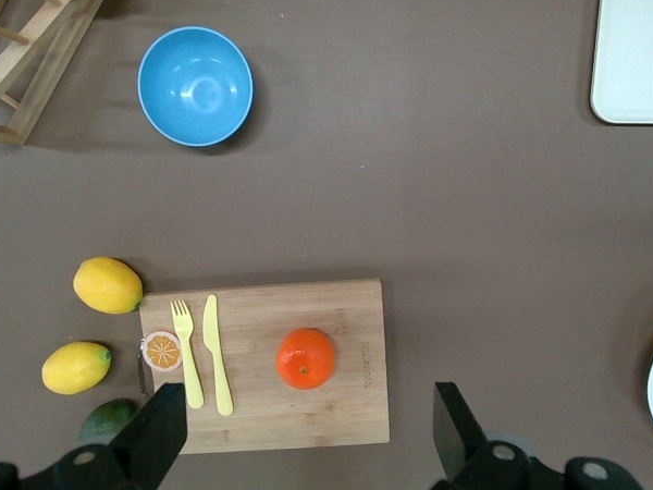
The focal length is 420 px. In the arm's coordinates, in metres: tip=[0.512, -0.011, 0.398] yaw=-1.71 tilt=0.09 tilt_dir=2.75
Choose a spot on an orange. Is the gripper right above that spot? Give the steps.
Orange: at (306, 351)
Spot straight below the gripper: (336, 226)
Gap right in the picture ≈ -0.040 m
Gap up in the picture ≈ -0.143 m
Picture right, in the arm's axes = (cos(yaw), sin(yaw)) = (cos(-1.71), sin(-1.71)) = (-0.139, -0.990)
Picture up, in the arm's axes = (-sin(yaw), cos(yaw)) = (0.990, -0.139)
Move = gap right × picture right + gap up × picture up = -0.040 × (-0.139, -0.990) + (-0.143) × (0.990, -0.139) = (-0.136, 0.059) m
Goal = tip + move = (0.512, -0.011) + (-0.136, 0.059) = (0.376, 0.048) m
Length of the move = √((-0.136)² + 0.059²) = 0.148 m
Lined up (within 0.02 m)? 0.148 ≥ 0.02, so no
